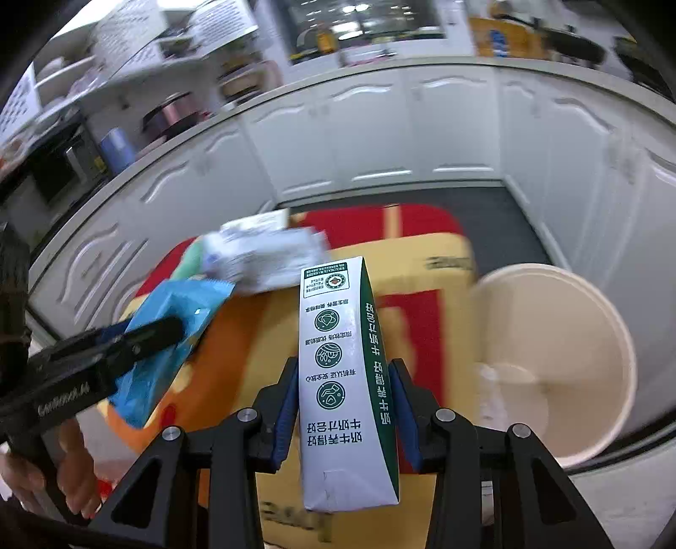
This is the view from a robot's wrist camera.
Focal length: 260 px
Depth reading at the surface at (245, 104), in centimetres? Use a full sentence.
Measured from the camera, the surface at (245, 104) is 105 centimetres away.
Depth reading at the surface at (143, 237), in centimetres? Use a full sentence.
Measured from the camera, the surface at (143, 237) is 70 centimetres away.
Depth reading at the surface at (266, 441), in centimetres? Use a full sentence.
Measured from the camera, the surface at (266, 441) is 7 centimetres away.
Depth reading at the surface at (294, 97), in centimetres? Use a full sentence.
Measured from the camera, the surface at (294, 97) is 102 centimetres away.
